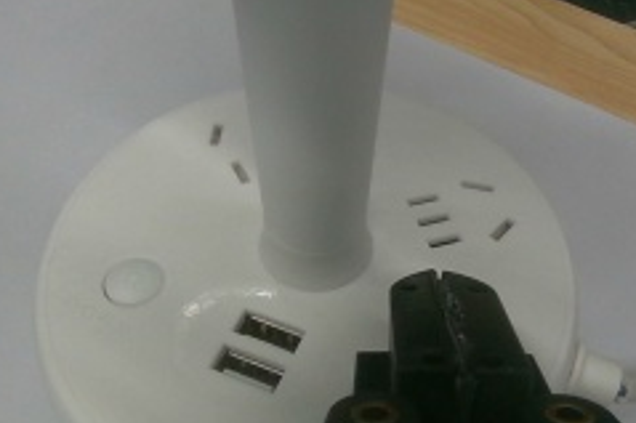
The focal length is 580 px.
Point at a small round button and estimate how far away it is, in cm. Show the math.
Position in the image: (131, 283)
Opposite edges: (106, 291), (164, 272)
Size in pixels = √((164 - 106)² + (291 - 272)²) = 61 px
Real size ≈ 1.2 cm
Distance from the camera = focal length · real size / size in pixels = 580 · 1.2 / 61 = 11.4 cm
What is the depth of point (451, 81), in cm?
21.0
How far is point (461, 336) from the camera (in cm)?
8.4
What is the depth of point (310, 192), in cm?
8.2
